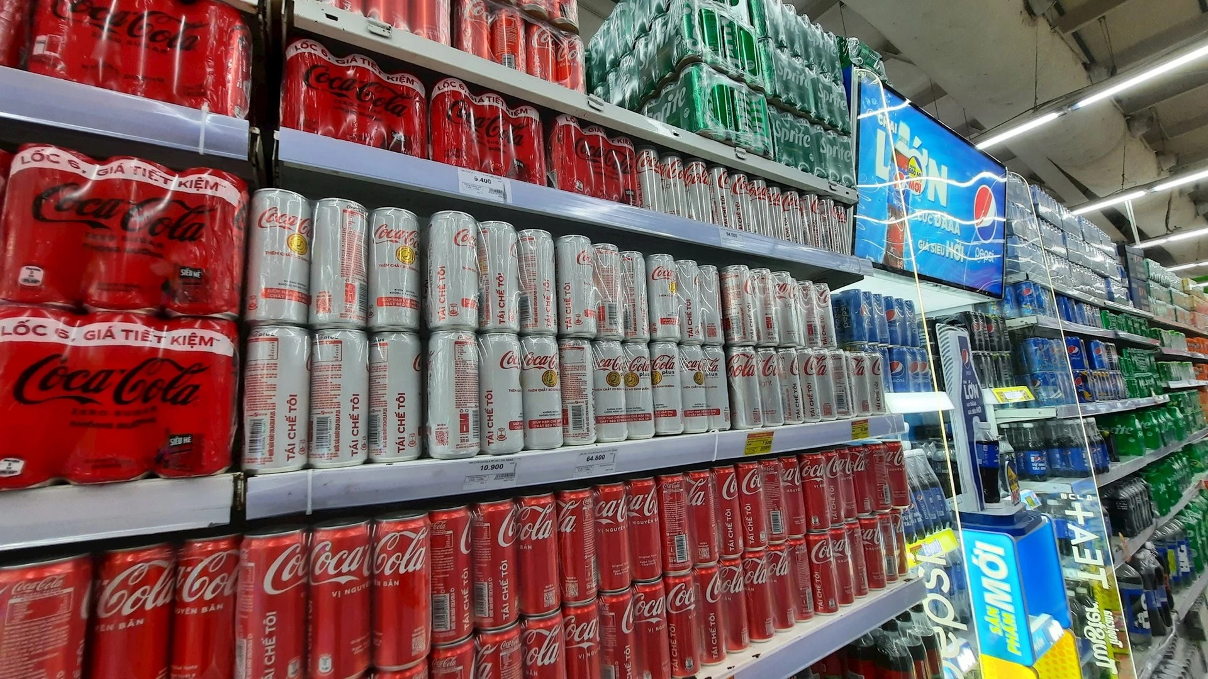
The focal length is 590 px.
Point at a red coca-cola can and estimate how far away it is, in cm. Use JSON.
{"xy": [340, 598], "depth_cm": 56.2}
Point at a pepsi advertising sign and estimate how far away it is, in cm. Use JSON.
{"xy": [925, 195], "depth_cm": 172.2}
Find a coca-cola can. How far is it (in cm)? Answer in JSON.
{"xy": [401, 590], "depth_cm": 58.7}
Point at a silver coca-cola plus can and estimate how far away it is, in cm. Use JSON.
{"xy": [275, 399], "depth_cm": 57.0}
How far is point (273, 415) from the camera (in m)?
0.567
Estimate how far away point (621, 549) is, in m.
0.756
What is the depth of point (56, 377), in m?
0.483
